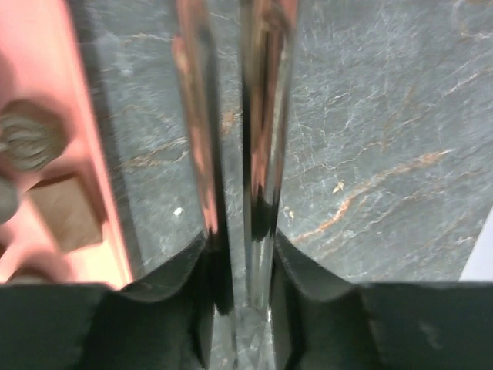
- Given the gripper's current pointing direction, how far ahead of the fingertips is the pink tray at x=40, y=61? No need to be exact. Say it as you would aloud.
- thirty-four millimetres
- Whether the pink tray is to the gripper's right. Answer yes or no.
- no
